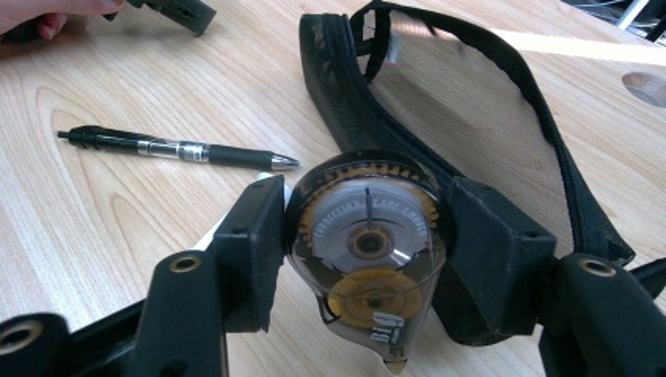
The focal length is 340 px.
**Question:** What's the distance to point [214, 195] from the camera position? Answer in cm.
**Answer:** 19.9 cm

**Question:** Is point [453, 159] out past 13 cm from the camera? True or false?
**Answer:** true

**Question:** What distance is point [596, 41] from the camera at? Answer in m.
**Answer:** 0.336 m

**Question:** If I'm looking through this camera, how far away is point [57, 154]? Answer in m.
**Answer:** 0.206 m

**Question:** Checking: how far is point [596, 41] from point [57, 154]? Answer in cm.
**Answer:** 46.5 cm

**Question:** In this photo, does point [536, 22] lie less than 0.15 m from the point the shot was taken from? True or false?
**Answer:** false

